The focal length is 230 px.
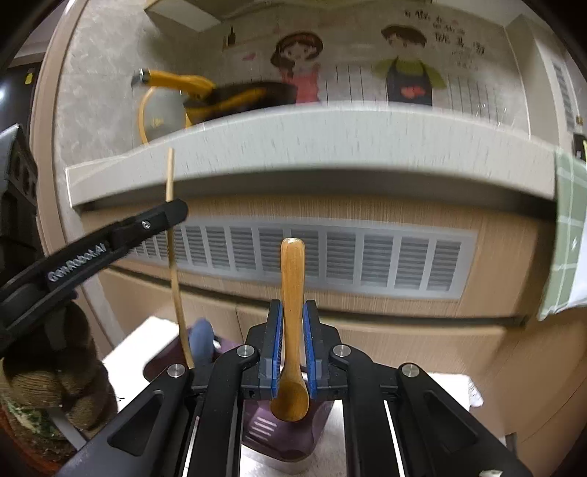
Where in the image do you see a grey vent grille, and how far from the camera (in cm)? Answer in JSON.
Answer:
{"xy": [367, 261], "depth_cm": 22.1}

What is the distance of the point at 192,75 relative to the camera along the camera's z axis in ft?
2.267

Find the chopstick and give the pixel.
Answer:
(175,279)

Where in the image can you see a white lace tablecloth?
(136, 345)

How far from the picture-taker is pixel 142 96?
496mm

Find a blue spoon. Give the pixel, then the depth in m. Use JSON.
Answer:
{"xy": [201, 339], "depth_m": 0.215}

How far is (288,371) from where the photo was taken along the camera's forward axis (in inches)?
4.27

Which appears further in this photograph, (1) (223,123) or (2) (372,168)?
(1) (223,123)

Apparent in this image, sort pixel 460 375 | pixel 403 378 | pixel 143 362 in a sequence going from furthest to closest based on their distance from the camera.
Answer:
pixel 143 362 → pixel 460 375 → pixel 403 378

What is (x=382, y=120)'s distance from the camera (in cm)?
14.8

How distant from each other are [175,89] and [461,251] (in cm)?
50.2

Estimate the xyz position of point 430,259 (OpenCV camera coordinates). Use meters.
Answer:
(0.141, 0.011, 0.198)

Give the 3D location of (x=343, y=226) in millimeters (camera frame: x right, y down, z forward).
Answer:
(51, -22, 216)

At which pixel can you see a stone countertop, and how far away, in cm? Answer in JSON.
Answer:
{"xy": [312, 147], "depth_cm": 17.5}

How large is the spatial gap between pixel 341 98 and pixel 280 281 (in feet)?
2.200

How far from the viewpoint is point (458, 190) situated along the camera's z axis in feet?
0.545

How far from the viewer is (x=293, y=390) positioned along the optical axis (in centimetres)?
10.5

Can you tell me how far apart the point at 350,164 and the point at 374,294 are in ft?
0.459

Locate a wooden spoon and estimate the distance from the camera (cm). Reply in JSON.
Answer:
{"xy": [292, 294], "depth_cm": 10.3}

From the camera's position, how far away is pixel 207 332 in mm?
222

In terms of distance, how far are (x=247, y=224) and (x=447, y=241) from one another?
215 mm

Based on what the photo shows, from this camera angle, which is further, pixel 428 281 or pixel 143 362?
pixel 143 362

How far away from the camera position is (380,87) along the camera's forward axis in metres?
0.563
